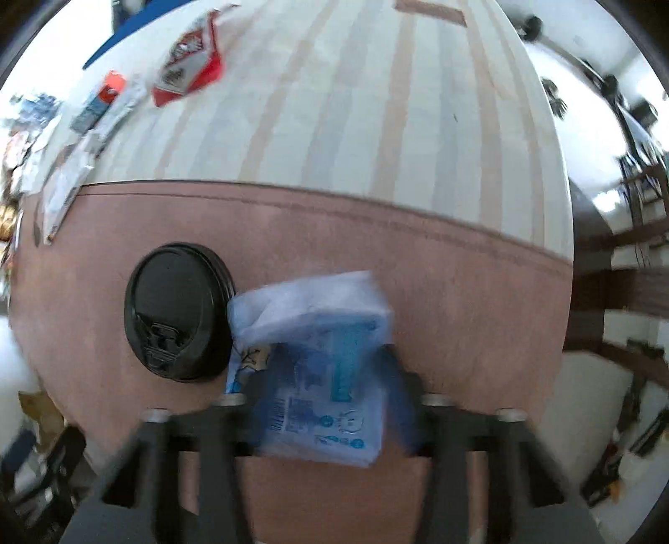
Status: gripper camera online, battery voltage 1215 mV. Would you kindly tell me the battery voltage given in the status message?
The battery voltage is 1215 mV.
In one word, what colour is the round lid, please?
Black
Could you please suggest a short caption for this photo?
Gripper reaching for a plastic packet
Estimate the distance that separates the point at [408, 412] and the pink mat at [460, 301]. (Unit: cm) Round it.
7
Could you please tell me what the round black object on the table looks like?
A black cup lid
